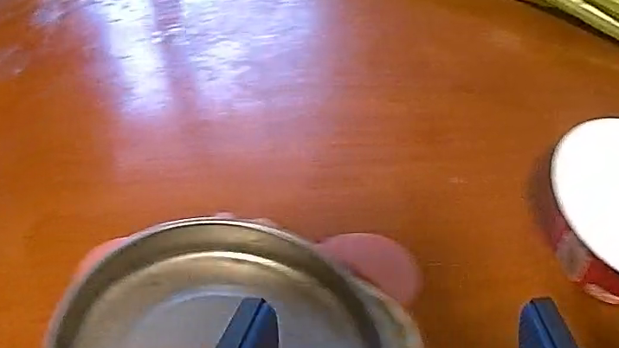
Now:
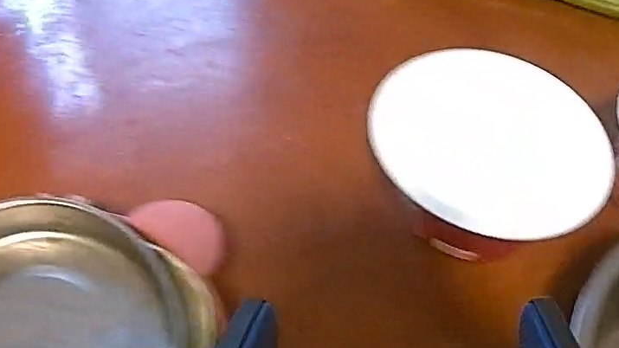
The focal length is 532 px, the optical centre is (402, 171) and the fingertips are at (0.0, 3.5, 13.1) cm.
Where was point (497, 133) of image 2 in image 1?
out of view
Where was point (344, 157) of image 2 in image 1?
[489, 200]
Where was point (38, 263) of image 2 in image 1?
[216, 282]
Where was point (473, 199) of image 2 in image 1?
out of view
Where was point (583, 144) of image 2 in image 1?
out of view
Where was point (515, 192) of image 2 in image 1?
out of view
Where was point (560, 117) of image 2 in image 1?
out of view
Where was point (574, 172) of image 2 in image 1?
out of view
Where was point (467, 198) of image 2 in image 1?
out of view
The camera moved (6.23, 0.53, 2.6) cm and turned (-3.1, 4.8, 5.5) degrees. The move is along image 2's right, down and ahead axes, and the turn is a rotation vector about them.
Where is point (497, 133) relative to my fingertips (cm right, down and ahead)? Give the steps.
Match in image 1: out of view, so can't triangulate
Estimated depth ≈ 23.6 cm
Right of the camera = (x − centre x) × depth ÷ focal length = (497 − 402) × 23.6 ÷ 532 = 4.2 cm
Down from the camera = (y − centre y) × depth ÷ focal length = (133 − 171) × 23.6 ÷ 532 = -1.7 cm
From the fingertips = (right, down, depth) − fingertips = (4.2, -1.7, 23.6) − (0.0, 3.5, 13.1) = (4.2, -5.2, 10.5) cm
If I closed now, would that point be between the fingertips? no
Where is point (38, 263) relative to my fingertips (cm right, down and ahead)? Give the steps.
Match in image 1: (216, 282)
Lens distortion: too large to triangulate
Estimated depth ≈ 18.9 cm
Right of the camera ≈ -15.8 cm
Down from the camera ≈ 4.0 cm
From the fingertips = (right, down, depth) − fingertips = (-15.8, 4.0, 18.9) − (0.0, 3.5, 13.1) = (-15.8, 0.5, 5.8) cm
If I closed now, would that point be between the fingertips? no
